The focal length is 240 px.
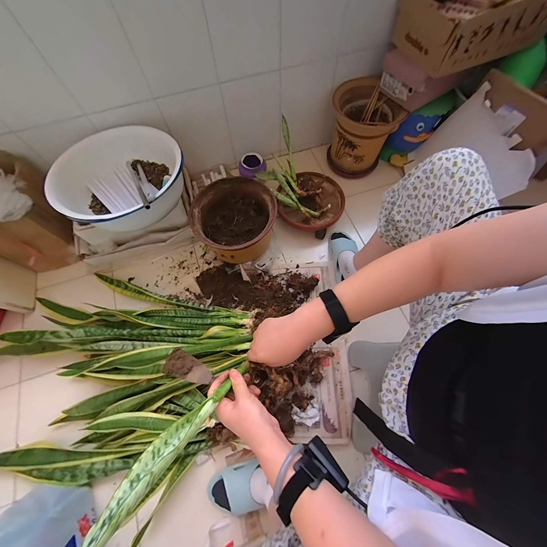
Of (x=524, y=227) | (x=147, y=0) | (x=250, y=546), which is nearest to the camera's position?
(x=524, y=227)

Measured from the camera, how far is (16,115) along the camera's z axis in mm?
669

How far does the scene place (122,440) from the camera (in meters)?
0.62

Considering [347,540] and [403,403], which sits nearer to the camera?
[347,540]

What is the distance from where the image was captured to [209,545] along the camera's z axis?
57.3 cm

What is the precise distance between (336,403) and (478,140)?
1.00 meters

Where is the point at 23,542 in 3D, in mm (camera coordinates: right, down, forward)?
(-485, 523, 464)

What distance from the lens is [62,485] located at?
586 millimetres

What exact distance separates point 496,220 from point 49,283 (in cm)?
121.6

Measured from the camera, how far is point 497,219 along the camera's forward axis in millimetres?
268

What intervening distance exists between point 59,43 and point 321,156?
0.90m

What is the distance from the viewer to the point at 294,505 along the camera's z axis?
0.29 meters

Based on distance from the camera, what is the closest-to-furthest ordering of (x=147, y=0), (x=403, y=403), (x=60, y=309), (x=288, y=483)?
(x=288, y=483) → (x=403, y=403) → (x=147, y=0) → (x=60, y=309)

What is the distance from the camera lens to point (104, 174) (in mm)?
760

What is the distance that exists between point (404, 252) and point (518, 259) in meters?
0.11

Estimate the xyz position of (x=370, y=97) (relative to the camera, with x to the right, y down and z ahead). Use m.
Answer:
(0.392, -0.711, 0.967)

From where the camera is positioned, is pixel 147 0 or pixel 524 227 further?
pixel 147 0

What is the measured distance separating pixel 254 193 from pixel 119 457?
2.737 ft

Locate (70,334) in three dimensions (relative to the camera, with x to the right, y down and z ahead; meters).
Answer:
(-0.565, 0.170, 0.666)

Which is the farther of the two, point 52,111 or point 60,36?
point 52,111

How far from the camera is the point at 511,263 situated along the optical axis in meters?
0.26

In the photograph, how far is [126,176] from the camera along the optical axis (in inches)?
30.14

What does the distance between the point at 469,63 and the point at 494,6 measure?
126 millimetres
